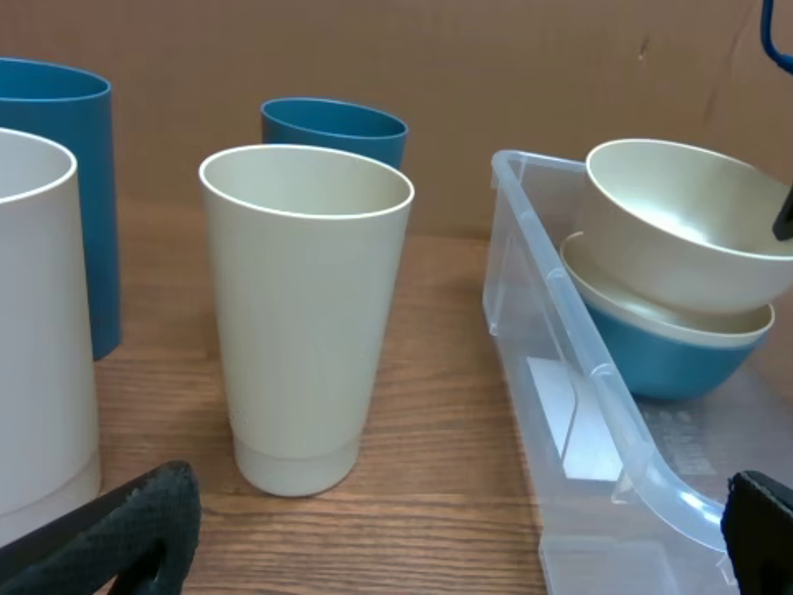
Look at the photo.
which way does the white bowl @ column 683, row 205 need to move to get to the cream tumbler @ column 283, row 273? left or right? left
compared to the cream tumbler @ column 283, row 273, is the white bowl @ column 683, row 205 closer to or farther from the camera? farther
